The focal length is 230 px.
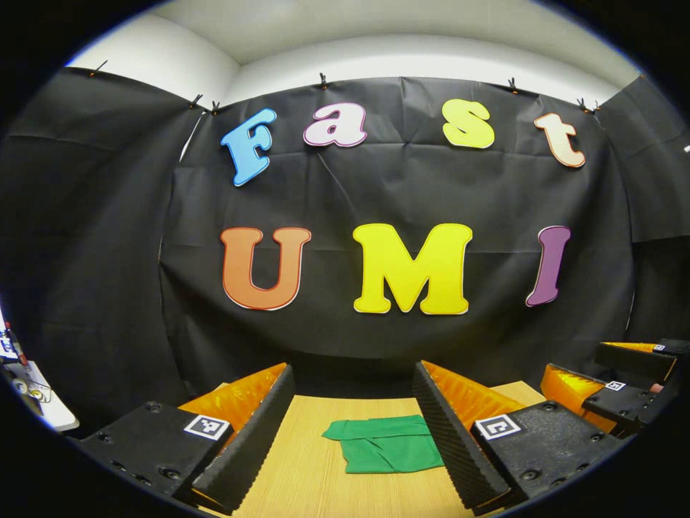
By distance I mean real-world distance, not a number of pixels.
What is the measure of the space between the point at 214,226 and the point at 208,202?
10.4 cm

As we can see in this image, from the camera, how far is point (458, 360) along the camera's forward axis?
1.952 ft

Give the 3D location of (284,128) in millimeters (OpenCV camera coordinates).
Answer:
(-208, -488, 630)

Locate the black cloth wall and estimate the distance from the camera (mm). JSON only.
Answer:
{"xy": [404, 201], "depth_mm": 566}

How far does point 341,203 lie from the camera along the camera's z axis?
0.598 metres

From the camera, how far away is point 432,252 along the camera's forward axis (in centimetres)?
56.5

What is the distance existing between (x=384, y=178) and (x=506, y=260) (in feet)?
1.422

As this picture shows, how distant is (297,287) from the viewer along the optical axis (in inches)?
24.02

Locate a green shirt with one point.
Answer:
(384, 446)

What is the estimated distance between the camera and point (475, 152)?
522mm

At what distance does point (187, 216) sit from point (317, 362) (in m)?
0.691

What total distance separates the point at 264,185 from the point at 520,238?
78.6 centimetres

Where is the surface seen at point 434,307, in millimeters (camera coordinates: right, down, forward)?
(242, 150, 580)

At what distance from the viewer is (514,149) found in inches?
19.71

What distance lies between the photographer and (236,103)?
64.8cm

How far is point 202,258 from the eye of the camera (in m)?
0.636

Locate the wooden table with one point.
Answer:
[303, 475]
